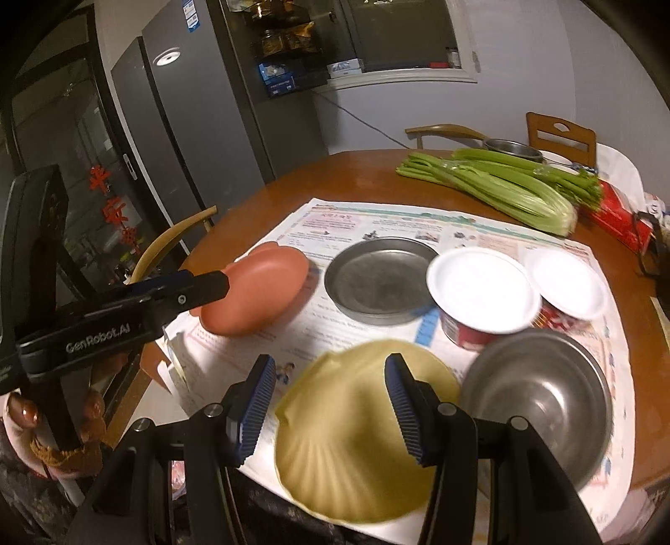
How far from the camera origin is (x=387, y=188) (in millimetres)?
487

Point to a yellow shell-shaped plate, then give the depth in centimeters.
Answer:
(360, 432), 17.9 centimeters

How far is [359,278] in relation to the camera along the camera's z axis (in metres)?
0.309

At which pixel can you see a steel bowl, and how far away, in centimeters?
(540, 398), 15.3 centimeters

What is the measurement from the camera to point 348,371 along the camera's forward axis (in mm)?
215

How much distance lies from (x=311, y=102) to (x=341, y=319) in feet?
4.682

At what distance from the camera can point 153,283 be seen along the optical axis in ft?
0.536

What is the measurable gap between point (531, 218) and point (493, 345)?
284mm

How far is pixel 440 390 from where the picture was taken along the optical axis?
17.0 cm

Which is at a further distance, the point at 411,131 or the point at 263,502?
the point at 411,131

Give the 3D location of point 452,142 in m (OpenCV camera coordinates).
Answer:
(0.653, -0.814, 1.108)

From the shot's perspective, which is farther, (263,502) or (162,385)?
(162,385)

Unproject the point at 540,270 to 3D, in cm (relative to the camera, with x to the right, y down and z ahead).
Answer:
(22.1, -2.4, 20.6)

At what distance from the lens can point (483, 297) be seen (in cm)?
20.1

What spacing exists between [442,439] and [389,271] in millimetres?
256

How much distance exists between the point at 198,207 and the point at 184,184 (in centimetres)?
15.8

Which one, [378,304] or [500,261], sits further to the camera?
[378,304]

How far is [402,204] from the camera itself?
42.6 cm

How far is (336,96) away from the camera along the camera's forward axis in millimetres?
1138
